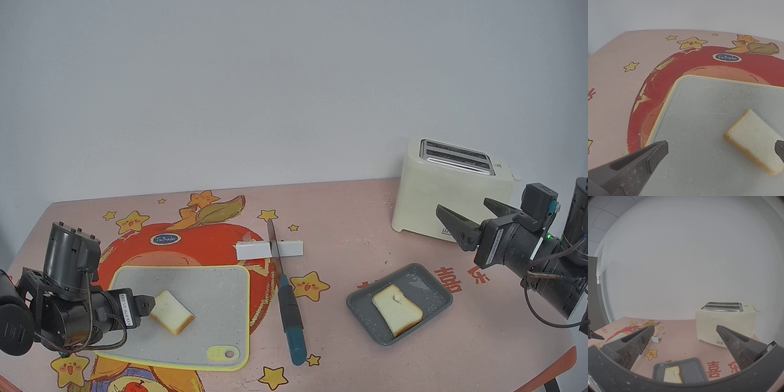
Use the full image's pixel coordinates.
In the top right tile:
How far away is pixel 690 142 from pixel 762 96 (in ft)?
0.43

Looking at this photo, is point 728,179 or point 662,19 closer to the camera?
point 728,179

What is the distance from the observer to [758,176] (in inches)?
3.79

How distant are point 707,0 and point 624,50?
30.0 cm

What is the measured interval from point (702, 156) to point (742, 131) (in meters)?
0.05

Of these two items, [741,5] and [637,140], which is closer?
[637,140]

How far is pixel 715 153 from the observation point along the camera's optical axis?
12.4 centimetres

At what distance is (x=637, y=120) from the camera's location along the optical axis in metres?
0.17

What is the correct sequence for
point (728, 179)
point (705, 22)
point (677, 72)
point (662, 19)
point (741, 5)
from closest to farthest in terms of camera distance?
point (728, 179)
point (677, 72)
point (741, 5)
point (705, 22)
point (662, 19)

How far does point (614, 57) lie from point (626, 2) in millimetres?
266

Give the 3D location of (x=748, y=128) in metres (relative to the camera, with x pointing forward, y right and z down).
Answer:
(0.122, 0.072, 0.037)

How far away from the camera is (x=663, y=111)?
0.565 feet

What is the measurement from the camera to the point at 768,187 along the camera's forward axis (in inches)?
3.35

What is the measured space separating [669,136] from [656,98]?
72 millimetres

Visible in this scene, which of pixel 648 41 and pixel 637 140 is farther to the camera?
pixel 648 41

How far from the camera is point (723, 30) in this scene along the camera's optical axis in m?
0.35

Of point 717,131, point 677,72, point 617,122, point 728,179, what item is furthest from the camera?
point 677,72

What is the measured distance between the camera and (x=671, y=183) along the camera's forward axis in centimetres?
11.2

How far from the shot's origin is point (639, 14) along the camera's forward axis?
39.9 cm

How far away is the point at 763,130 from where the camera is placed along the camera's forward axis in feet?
0.38

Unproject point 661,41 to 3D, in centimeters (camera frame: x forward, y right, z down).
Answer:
(34.0, -8.2, -16.9)

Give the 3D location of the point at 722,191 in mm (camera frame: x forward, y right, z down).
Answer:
(97, 30, 96)

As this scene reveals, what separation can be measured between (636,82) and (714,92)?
15.0 centimetres
